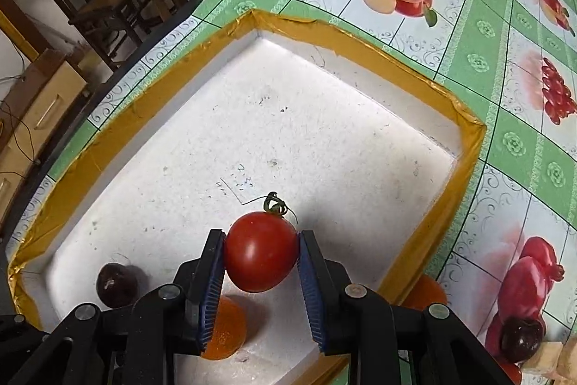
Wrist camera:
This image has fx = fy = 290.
Would sliding the orange at (227, 330) leftward in the image start closing the horizontal gap to the plum at (117, 284)?
A: no
B: yes
B
Wiping the photo from its left edge toward its right edge, which gets reached sooner, the plum at (117, 284) or the red tomato at (261, 251)?
A: the plum
B: the red tomato
A
